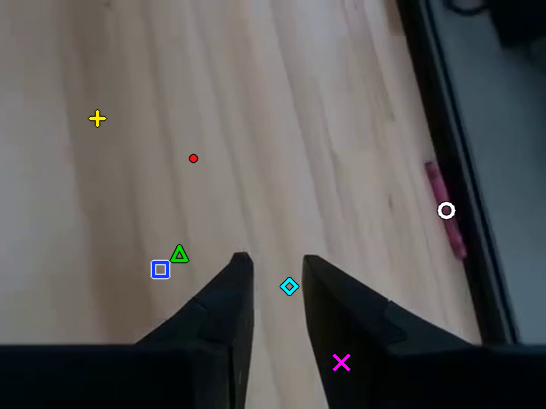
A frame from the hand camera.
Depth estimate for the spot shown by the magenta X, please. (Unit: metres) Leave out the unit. 0.078
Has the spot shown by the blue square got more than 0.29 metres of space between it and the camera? no
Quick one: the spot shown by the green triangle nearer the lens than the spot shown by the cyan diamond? yes
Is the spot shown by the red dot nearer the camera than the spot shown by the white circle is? yes
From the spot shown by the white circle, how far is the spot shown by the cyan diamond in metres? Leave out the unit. 0.159
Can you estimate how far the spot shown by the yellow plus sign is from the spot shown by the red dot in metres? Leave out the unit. 0.055
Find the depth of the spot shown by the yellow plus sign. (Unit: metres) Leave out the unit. 0.187
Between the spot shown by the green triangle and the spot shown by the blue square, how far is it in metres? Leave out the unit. 0.013
